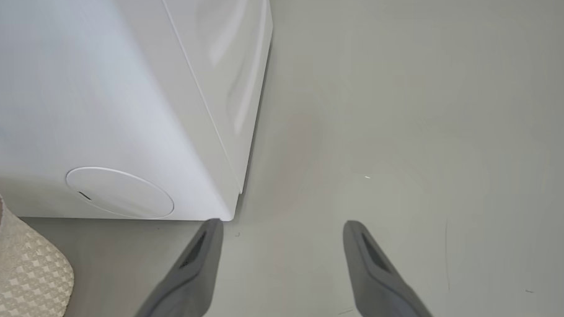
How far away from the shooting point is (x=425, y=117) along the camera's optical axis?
39.2 cm

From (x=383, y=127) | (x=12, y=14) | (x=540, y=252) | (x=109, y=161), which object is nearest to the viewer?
(x=12, y=14)

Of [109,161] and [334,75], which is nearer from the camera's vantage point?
[109,161]

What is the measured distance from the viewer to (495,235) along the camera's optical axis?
0.290 m

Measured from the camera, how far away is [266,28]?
0.503 m

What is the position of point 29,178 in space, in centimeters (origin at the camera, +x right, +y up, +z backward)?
(-24.7, -1.9, -28.2)

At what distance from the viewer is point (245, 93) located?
0.374 metres

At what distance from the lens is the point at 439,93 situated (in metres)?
0.413

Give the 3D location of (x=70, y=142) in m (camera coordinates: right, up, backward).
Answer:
(-0.160, 0.013, -0.224)

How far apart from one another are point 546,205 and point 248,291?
31.3cm

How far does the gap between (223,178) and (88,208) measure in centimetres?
16.9

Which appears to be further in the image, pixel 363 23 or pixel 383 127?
pixel 363 23

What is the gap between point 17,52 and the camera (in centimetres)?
16.1

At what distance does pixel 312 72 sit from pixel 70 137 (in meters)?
0.350

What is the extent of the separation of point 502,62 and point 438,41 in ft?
0.308

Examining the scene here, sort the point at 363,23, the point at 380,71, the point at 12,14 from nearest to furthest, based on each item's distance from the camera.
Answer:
the point at 12,14 < the point at 380,71 < the point at 363,23

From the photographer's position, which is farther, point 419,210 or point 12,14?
point 419,210

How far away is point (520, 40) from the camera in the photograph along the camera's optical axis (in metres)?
0.450

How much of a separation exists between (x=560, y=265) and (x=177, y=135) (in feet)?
1.145

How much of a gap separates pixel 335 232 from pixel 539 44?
41.8cm

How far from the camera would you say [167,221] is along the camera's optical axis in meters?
0.347

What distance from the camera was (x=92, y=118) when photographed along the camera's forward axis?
0.198 meters

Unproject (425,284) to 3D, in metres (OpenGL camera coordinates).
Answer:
(0.130, -0.114, -0.266)
